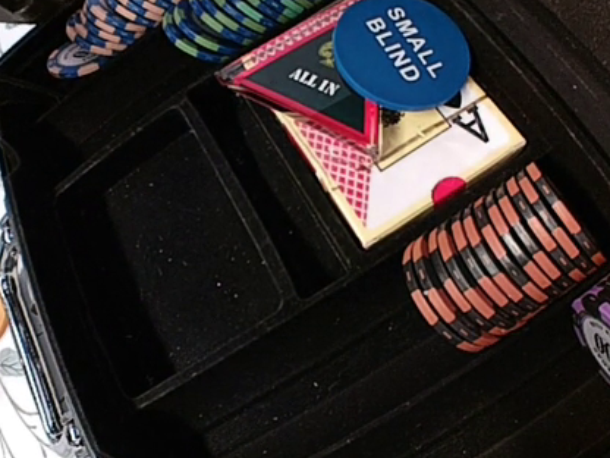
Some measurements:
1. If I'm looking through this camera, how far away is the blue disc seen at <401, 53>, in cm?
16.0 centimeters
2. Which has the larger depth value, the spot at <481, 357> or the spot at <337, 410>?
the spot at <337, 410>
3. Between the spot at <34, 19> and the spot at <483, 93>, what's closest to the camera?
the spot at <34, 19>
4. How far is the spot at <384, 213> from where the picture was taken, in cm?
15.8 centimeters
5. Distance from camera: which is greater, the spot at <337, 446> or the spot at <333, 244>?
the spot at <333, 244>
